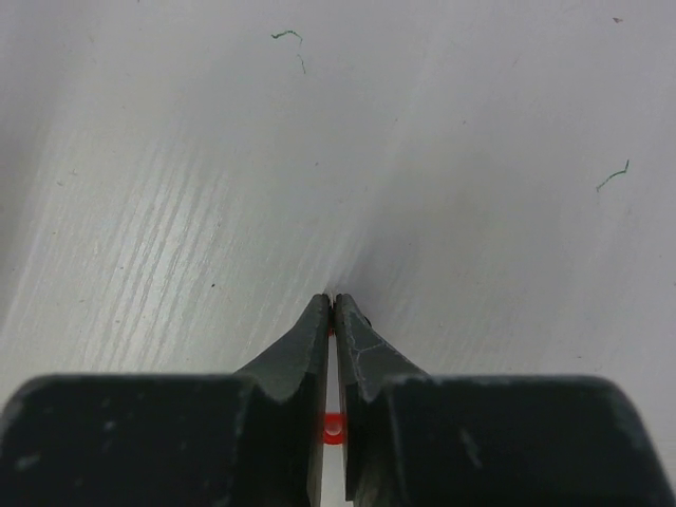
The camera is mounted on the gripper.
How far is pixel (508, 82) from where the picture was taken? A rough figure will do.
roughly 15 centimetres
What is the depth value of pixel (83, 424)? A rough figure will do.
roughly 3 centimetres
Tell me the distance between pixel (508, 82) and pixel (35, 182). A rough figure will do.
roughly 18 centimetres
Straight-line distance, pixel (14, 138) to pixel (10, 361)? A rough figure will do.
roughly 8 centimetres
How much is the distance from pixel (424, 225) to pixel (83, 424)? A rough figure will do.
roughly 14 centimetres
